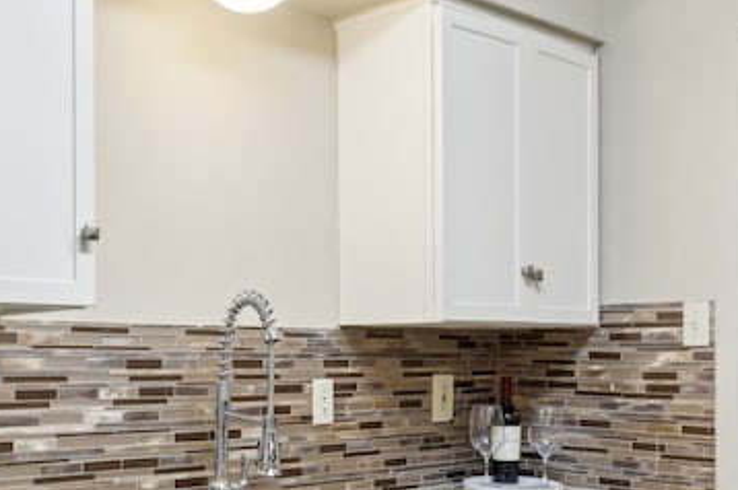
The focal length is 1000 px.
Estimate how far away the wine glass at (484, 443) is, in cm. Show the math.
Opposite edges: (489, 403), (483, 474)
True size ≈ 18.2 cm
Size in pixels = √((489 − 483)² + (474 − 403)²) = 71 px
Distance = focal length × true size ÷ size in pixels = 1000 × 18.2 ÷ 71 = 256.3 cm
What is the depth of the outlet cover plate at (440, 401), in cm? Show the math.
Opposite edges: (441, 373), (441, 423)
True size ≈ 13.3 cm
Size in pixels = 423 − 373 = 50 px
Distance = focal length × true size ÷ size in pixels = 1000 × 13.3 ÷ 50 = 266.0 cm
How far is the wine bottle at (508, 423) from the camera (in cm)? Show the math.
Opposite edges: (508, 376), (505, 484)
True size ≈ 27.8 cm
Size in pixels = √((508 − 505)² + (484 − 376)²) = 108 px
Distance = focal length × true size ÷ size in pixels = 1000 × 27.8 ÷ 108 = 257.4 cm
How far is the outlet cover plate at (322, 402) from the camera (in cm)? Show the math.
Opposite edges: (322, 378), (323, 425)
True size ≈ 11.4 cm
Size in pixels = √((323 − 322)² + (425 − 378)²) = 47 px
Distance = focal length × true size ÷ size in pixels = 1000 × 11.4 ÷ 47 = 242.6 cm
